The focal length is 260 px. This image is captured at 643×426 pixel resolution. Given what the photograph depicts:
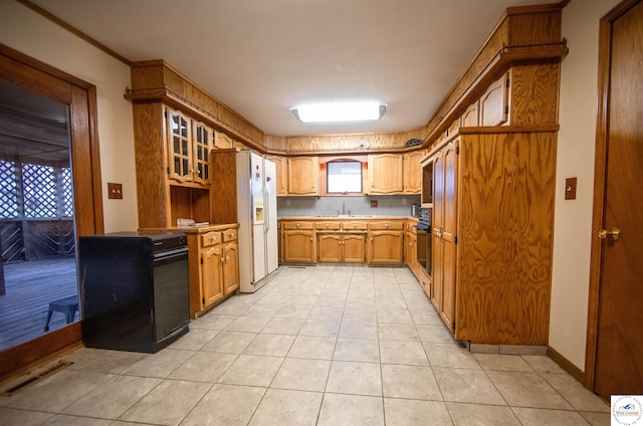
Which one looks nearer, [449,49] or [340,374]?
[340,374]

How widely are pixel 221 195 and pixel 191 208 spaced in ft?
1.55

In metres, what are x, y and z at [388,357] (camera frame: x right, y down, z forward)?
(0.49, 1.05, 1.87)

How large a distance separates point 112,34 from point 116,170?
112cm

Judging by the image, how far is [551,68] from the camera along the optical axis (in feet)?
5.99

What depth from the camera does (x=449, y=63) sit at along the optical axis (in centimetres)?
253

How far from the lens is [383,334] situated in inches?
87.1

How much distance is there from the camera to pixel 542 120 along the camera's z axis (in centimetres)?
183

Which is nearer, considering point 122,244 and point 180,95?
point 122,244

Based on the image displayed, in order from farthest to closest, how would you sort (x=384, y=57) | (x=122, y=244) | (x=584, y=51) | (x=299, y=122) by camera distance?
1. (x=299, y=122)
2. (x=384, y=57)
3. (x=122, y=244)
4. (x=584, y=51)

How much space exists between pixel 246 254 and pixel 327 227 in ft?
5.71

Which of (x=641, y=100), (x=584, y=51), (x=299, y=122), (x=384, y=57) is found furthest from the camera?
(x=299, y=122)

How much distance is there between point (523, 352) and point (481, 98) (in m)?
2.13

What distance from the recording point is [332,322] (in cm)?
246

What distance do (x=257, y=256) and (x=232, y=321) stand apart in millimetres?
1022

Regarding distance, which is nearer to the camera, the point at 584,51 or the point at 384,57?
the point at 584,51

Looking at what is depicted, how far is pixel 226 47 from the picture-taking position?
7.41 feet

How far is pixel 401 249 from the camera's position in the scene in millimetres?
4477

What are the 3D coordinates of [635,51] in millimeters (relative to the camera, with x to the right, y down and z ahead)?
(1597, -820, 1301)

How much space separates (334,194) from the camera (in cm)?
516

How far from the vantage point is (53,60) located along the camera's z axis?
1.93 metres

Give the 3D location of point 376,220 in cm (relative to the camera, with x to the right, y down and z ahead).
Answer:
(96, 13, 449)

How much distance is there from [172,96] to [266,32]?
1.16 meters
